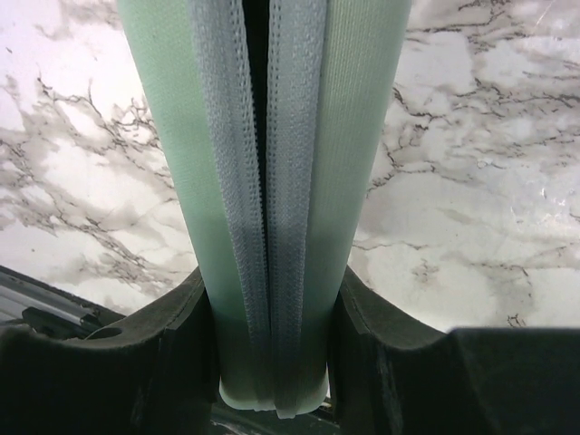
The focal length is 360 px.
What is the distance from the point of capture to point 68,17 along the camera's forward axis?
249mm

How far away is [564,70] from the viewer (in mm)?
161

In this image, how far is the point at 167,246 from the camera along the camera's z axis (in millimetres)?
299

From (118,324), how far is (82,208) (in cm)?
28.5

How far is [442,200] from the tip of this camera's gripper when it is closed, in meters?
0.111

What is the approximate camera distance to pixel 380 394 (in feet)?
0.197

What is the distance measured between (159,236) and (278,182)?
25.8cm

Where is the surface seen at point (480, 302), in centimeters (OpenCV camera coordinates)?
(11.6, 5.1, 21.7)

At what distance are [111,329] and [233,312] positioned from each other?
2.7cm

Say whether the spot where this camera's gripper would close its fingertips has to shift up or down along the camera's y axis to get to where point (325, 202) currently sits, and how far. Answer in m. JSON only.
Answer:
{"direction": "up", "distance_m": 0.023}

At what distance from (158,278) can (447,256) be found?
0.241 meters

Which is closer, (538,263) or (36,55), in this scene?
(538,263)

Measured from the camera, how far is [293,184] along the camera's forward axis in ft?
0.212

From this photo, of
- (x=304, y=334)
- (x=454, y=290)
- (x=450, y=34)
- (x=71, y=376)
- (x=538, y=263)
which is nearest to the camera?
(x=71, y=376)

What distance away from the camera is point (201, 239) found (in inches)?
2.90

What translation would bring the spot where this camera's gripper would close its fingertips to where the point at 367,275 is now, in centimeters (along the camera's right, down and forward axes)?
(5.6, 1.8, 9.0)

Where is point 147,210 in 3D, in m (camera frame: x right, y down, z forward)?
(-0.119, -0.007, 0.292)

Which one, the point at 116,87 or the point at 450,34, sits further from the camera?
the point at 116,87

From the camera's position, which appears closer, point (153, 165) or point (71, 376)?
point (71, 376)

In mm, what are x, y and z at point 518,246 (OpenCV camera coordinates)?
(126, 15, 197)

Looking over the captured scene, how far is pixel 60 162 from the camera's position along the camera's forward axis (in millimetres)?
309

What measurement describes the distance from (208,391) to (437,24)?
0.187 meters

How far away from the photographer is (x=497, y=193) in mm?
191

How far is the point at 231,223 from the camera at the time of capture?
0.069m

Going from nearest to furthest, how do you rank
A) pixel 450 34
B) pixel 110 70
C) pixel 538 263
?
pixel 450 34
pixel 538 263
pixel 110 70

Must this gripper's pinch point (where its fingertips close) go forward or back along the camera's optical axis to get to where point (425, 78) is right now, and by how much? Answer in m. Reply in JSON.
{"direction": "forward", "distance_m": 0.034}

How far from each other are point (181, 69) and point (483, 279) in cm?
21.3
